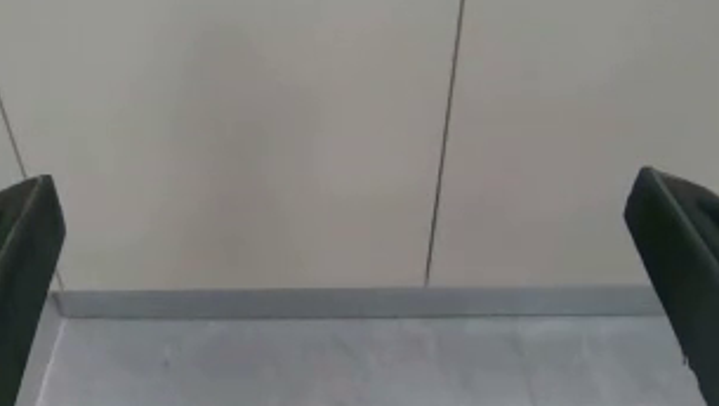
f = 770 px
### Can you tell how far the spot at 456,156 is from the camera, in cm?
The camera is 75.1 cm from the spot at 456,156.

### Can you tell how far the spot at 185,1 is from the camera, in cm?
The camera is 62.3 cm from the spot at 185,1.

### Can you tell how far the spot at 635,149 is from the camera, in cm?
The camera is 76.4 cm from the spot at 635,149.

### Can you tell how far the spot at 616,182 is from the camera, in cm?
The camera is 79.2 cm from the spot at 616,182.

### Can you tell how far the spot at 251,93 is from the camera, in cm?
The camera is 68.6 cm from the spot at 251,93.

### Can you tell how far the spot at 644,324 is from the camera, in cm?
The camera is 98.4 cm from the spot at 644,324.

